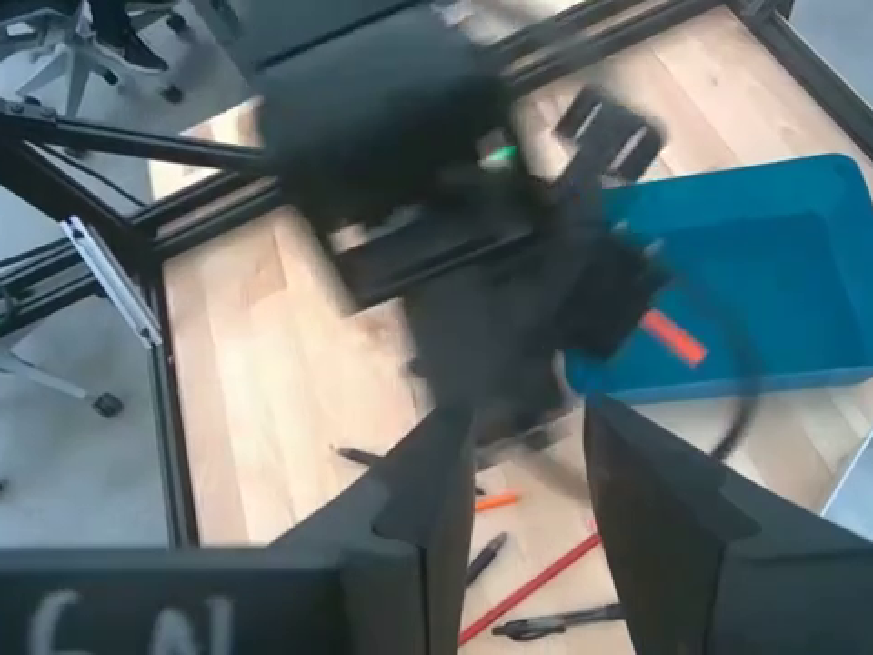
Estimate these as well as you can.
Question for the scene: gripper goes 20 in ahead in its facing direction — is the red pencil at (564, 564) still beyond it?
no
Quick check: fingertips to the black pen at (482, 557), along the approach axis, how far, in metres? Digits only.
0.289
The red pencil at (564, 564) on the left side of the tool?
no
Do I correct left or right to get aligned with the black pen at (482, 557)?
left
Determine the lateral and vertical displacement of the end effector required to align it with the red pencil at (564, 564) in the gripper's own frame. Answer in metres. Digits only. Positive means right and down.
0.052, 0.285
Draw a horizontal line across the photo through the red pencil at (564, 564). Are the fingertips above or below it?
above
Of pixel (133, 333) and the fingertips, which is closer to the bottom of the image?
the fingertips
